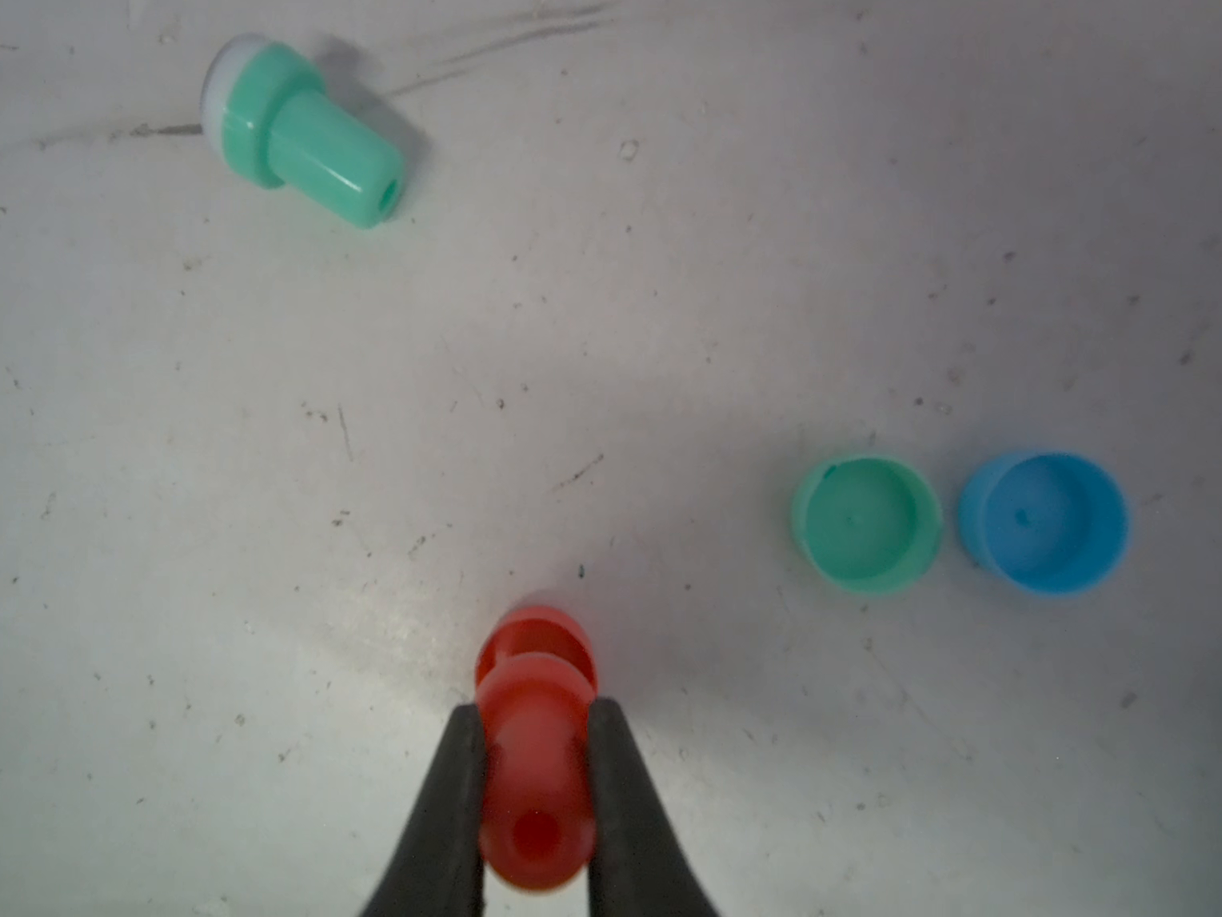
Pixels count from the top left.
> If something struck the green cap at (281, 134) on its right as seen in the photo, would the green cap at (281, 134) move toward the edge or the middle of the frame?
The edge
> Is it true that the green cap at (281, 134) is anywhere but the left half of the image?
No
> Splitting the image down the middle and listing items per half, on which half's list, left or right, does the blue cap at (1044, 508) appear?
Right
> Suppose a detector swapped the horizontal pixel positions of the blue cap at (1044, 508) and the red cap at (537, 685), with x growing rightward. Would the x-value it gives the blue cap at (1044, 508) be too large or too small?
Too small
